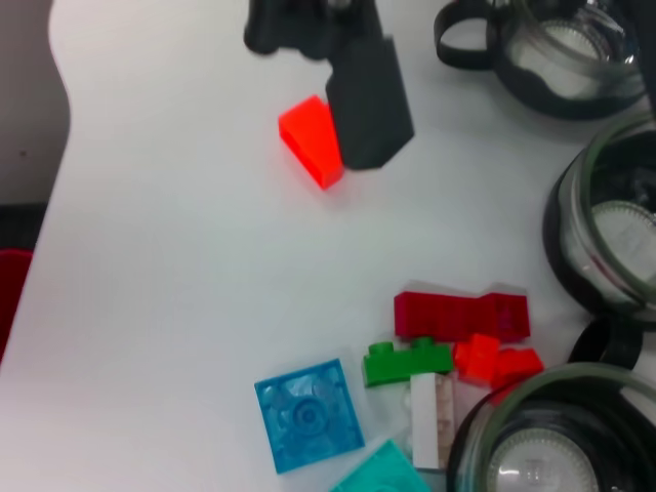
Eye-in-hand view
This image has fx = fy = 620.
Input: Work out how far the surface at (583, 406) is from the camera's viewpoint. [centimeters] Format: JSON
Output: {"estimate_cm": 21.6}
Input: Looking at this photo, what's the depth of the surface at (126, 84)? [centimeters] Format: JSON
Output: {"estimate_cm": 26.4}
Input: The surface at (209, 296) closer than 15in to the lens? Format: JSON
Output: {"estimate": true}
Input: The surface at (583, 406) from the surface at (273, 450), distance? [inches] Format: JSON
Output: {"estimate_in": 4.3}
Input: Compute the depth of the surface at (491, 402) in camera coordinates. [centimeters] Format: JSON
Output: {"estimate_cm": 20.1}
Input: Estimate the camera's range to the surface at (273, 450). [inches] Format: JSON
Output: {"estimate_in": 8.5}
